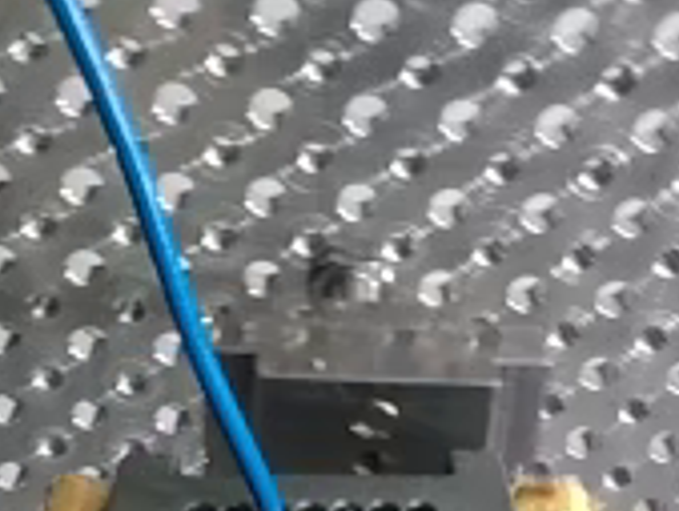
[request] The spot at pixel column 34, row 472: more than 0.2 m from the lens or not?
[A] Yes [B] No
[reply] [A] Yes
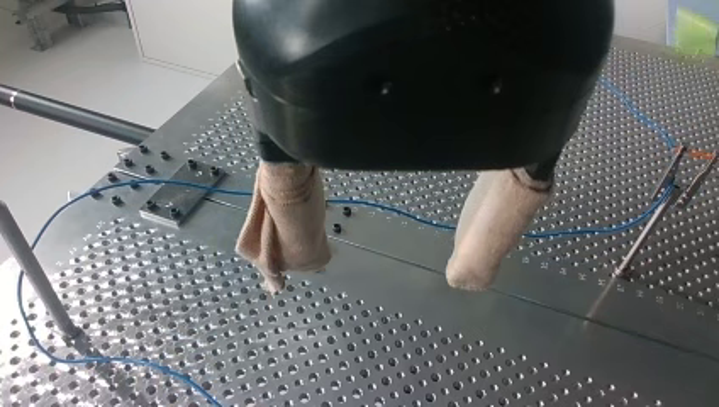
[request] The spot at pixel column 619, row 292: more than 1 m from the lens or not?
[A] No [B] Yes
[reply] [A] No
